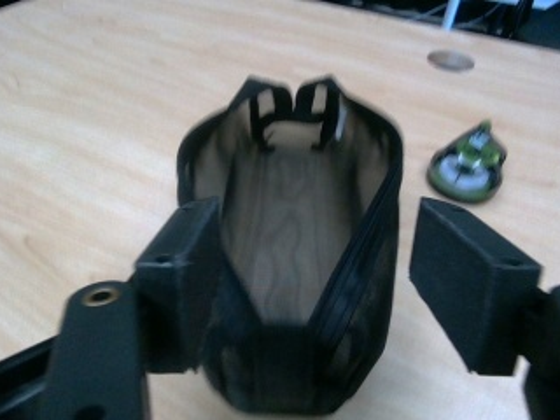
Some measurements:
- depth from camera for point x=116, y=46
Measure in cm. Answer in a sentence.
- Point x=116, y=46 lies at roughly 43.1 cm from the camera.
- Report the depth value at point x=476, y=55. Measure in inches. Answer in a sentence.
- Point x=476, y=55 appears at a camera distance of 16.7 in.
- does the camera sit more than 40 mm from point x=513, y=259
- yep
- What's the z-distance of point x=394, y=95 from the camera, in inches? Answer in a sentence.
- Point x=394, y=95 sits 14.3 in from the camera.
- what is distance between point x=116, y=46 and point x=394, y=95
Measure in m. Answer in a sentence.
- The distance from point x=116, y=46 to point x=394, y=95 is 0.313 m.
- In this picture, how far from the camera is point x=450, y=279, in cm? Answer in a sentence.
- The z-distance from the camera to point x=450, y=279 is 8.3 cm.
